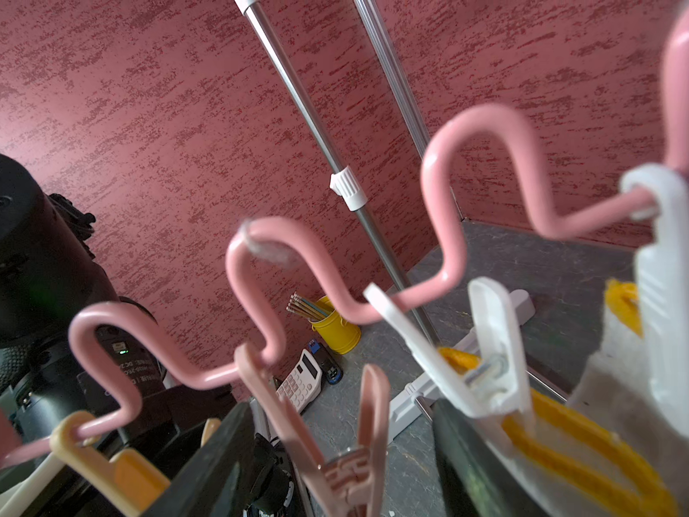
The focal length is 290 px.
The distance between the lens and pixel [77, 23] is 0.52 m.
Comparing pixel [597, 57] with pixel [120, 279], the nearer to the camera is pixel [597, 57].
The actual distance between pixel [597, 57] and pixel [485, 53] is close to 0.19 m.
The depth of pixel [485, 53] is 0.55 m.
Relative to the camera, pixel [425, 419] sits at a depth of 0.52 m.
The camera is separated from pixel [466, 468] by 0.07 m.
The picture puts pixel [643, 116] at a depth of 0.42 m.
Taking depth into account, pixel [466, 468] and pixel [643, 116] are 0.59 m apart.
